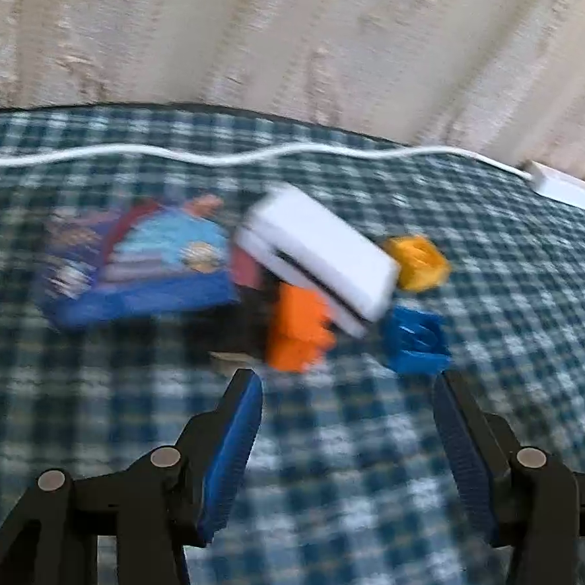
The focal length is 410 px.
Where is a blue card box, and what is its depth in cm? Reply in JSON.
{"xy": [137, 265], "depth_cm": 17.0}
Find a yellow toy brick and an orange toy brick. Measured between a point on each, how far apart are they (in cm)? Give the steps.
Yellow toy brick: at (417, 262), depth ≈ 27.0 cm
Orange toy brick: at (299, 328), depth ≈ 18.8 cm
Gap across the image ≈ 7.8 cm
Depth gap = 27.0 - 18.8 = 8.2 cm
Straight-line distance = √(gap across the image² + depth gap²) = √(7.8² + 8.2²) = 11.3 cm
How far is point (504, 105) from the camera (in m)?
0.417
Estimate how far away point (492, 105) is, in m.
0.414
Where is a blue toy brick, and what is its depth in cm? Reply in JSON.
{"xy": [415, 339], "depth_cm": 22.3}
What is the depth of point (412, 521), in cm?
16.4
